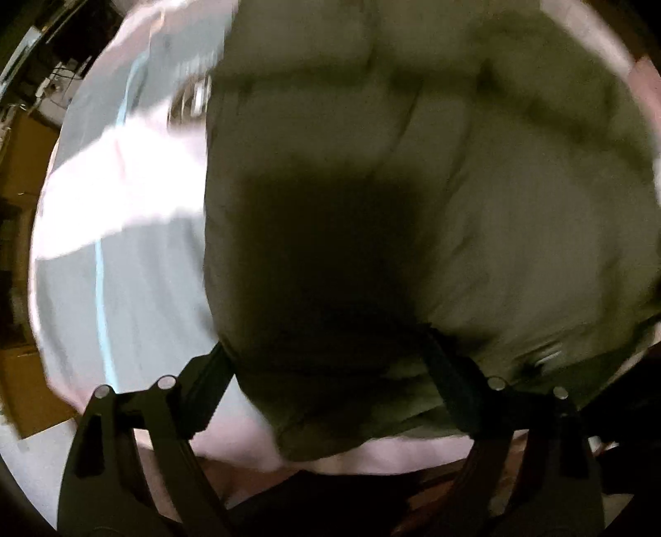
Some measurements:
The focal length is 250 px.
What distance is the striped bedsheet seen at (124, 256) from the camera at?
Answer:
159 mm.
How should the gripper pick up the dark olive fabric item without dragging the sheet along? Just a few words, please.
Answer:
Pinch a loose edge and lift.
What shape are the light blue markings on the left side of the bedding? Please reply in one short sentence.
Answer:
They are long, thin stripes.
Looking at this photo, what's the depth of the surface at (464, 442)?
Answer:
137 mm.
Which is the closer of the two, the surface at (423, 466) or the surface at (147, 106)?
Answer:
The surface at (423, 466).
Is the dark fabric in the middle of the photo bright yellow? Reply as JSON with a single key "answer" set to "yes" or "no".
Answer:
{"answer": "no"}
